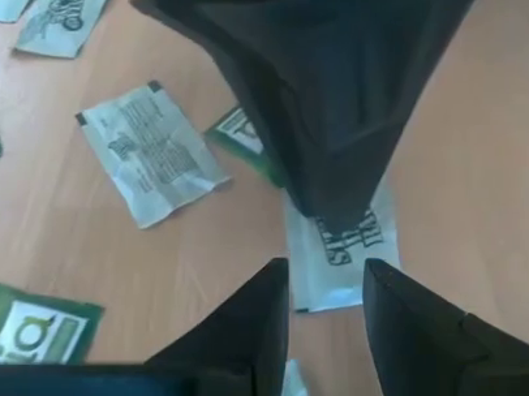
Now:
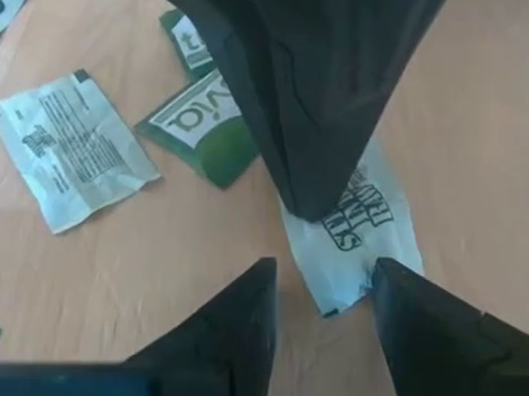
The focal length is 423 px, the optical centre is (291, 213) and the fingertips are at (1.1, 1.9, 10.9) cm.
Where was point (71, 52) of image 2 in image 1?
[142, 64]
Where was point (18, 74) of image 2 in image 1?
[99, 85]
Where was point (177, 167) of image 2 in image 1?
[245, 170]
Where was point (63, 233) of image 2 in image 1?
[148, 228]
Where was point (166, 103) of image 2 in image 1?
[230, 112]
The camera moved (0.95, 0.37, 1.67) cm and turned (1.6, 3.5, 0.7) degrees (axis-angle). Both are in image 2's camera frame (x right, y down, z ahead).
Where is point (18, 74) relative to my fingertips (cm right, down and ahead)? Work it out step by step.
Same point in image 1: (99, 85)
Lens distortion: small
With the camera's turn undone = (99, 85) rotated by (-1.6, -3.5, -0.7) degrees = (67, 97)
Parallax in x = 67 - 18 = 49 px
Pixels from centre = 67 - 291 = -224 px
Depth = (focal length * move right - pixels from centre * move ahead) / parallax = (423 * 0.95 - (-224) * 1.67) / 49 = (401.85 - (-374.08)) / 49 = 775.93 / 49 = 15.8 cm
Right of the camera = (x - centre x) * depth / focal length = (18 - 291) * 15.8 / 423 = -10.2 cm
Down from the camera = (y - centre y) * depth / focal length = (74 - 213) * 15.8 / 423 = -5.2 cm
From the fingertips = (right, down, depth) - fingertips = (-10.2, -5.2, 15.8) - (1.1, 1.9, 10.9) = (-11.3, -7.1, 4.9) cm
Between the fingers? no
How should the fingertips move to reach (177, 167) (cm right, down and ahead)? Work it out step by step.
Same point in image 1: (245, 170)
Lens distortion: small
With the camera's turn undone = (245, 170) rotated by (-1.6, -3.5, -0.7) degrees = (218, 182)
Parallax in x = 218 - 177 = 41 px
Pixels from centre = 218 - 291 = -73 px
Depth = (focal length * move right - pixels from centre * move ahead) / parallax = (423 * 0.95 - (-73) * 1.67) / 41 = (401.85 - (-121.91)) / 41 = 523.76 / 41 = 12.8 cm
Right of the camera = (x - centre x) * depth / focal length = (177 - 291) * 12.8 / 423 = -3.4 cm
Down from the camera = (y - centre y) * depth / focal length = (167 - 213) * 12.8 / 423 = -1.4 cm
From the fingertips = (right, down, depth) - fingertips = (-3.4, -1.4, 12.8) - (1.1, 1.9, 10.9) = (-4.5, -3.3, 1.9) cm
Between the fingers? no
